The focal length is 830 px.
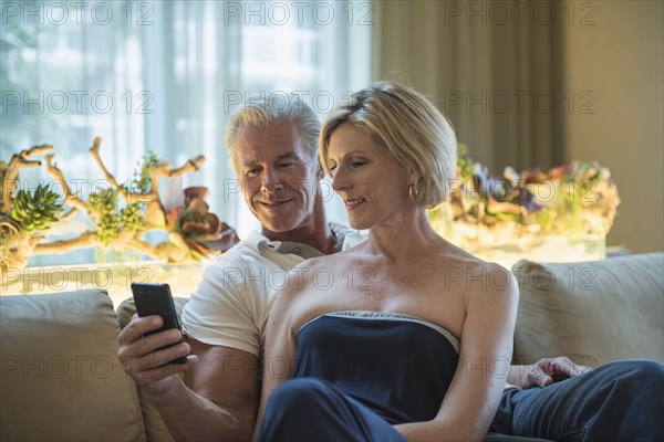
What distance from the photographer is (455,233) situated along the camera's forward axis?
282 cm

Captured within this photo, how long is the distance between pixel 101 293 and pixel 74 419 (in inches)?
14.1

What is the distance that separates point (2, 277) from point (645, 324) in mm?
1846

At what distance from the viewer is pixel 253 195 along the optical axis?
206 cm

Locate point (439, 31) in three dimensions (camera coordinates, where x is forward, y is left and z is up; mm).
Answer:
(4262, -552, 972)

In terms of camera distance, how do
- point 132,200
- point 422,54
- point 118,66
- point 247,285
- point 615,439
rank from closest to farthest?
point 615,439, point 247,285, point 132,200, point 118,66, point 422,54

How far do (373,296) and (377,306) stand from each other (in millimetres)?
33

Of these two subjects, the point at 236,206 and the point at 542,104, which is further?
the point at 542,104

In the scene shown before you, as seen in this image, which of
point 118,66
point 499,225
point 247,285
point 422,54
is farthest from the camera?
point 422,54

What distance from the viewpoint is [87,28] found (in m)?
3.53

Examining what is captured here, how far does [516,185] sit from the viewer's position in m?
2.86

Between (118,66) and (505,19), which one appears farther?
(505,19)

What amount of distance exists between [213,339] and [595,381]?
82cm

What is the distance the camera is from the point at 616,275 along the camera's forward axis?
8.43ft

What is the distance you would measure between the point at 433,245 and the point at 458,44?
272 centimetres

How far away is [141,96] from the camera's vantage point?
363cm

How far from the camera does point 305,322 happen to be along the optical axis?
5.88ft

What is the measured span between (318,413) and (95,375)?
2.95 feet

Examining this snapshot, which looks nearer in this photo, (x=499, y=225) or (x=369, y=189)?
(x=369, y=189)

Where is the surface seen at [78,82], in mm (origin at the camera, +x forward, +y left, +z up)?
(3516, 1073, 586)

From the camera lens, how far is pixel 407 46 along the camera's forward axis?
4188mm

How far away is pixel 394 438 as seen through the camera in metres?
1.39

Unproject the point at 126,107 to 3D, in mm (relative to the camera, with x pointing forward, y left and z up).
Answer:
(3604, 889, 491)
